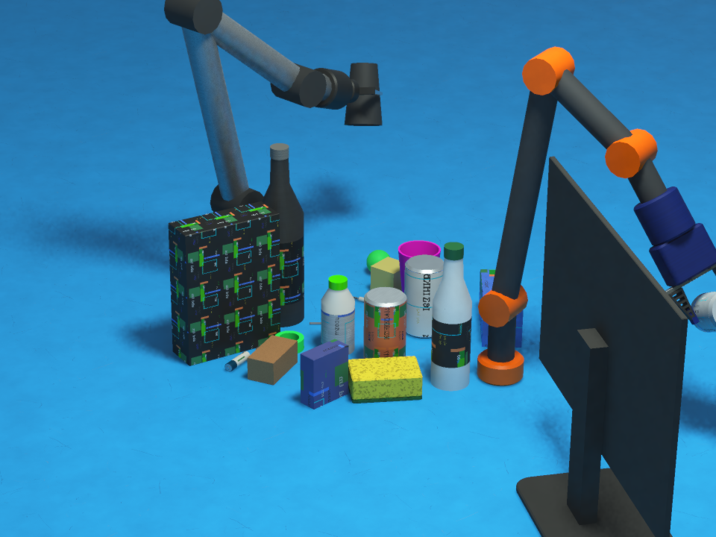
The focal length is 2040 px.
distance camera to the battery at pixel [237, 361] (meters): 3.19
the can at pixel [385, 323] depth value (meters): 3.14
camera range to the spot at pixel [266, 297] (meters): 3.23
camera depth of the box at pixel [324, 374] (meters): 3.07
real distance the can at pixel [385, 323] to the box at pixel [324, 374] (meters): 0.14
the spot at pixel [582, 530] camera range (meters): 2.76
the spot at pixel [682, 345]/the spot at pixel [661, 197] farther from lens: spot at pixel [661, 197]
